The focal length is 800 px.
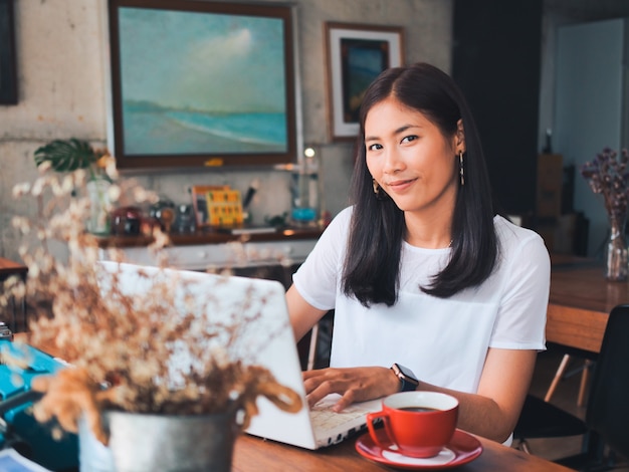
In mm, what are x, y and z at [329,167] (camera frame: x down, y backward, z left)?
(-494, -5711, -105)

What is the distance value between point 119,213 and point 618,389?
319 centimetres

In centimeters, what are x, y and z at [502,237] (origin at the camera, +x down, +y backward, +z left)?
(0, -177, -42)

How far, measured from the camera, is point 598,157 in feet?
10.3

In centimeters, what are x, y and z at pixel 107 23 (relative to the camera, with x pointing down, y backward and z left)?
(-125, -469, 122)

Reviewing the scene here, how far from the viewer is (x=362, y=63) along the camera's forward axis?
18.7ft

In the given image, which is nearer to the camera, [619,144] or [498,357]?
[498,357]

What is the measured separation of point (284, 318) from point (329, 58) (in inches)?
187

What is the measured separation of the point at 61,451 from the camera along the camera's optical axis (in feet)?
3.81

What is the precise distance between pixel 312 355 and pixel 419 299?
251 cm

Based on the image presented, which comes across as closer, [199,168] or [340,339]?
[340,339]

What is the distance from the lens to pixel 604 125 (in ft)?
22.3

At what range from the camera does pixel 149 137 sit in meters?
4.88

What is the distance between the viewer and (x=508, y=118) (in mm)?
5730

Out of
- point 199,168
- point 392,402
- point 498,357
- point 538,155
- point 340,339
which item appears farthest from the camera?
point 538,155

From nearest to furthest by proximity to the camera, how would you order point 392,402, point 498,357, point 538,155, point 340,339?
1. point 392,402
2. point 498,357
3. point 340,339
4. point 538,155

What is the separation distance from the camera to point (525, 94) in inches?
227

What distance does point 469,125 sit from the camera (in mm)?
1780

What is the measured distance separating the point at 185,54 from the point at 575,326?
322cm

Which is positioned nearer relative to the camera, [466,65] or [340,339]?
[340,339]

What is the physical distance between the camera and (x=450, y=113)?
1783 millimetres

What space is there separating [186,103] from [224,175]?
554mm

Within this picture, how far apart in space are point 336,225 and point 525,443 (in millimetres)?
1030
